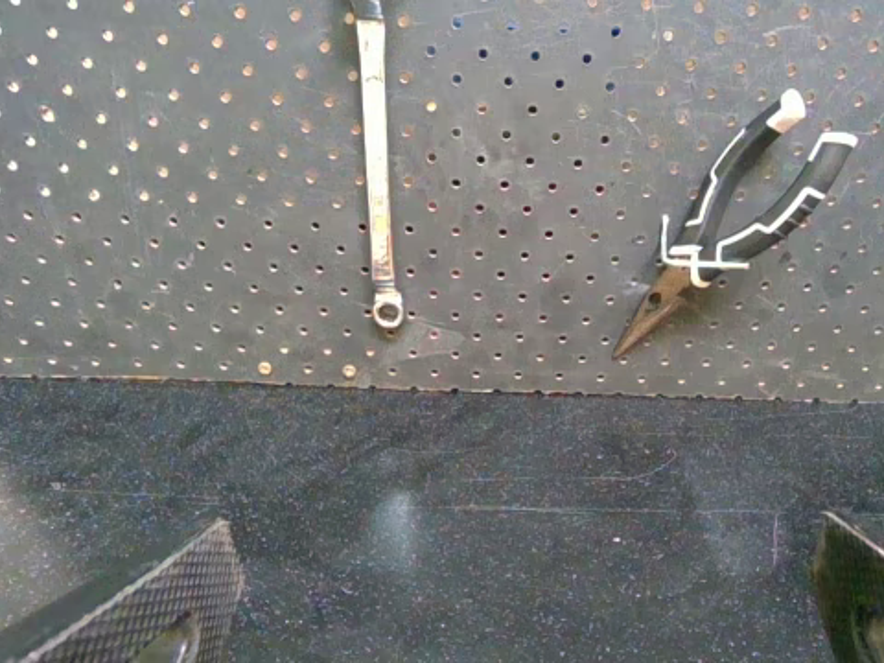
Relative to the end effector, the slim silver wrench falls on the left.
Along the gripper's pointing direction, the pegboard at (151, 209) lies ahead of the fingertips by 23.9 centimetres.
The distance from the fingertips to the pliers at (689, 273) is 24.7 centimetres.
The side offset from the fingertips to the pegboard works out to 21.3 centimetres left.
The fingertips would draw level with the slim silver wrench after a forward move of 24.3 centimetres.
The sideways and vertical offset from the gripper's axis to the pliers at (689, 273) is 8.0 centimetres right and 3.8 centimetres down.
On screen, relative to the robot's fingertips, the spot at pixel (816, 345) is higher.
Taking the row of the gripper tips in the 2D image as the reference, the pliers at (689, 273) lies above it.
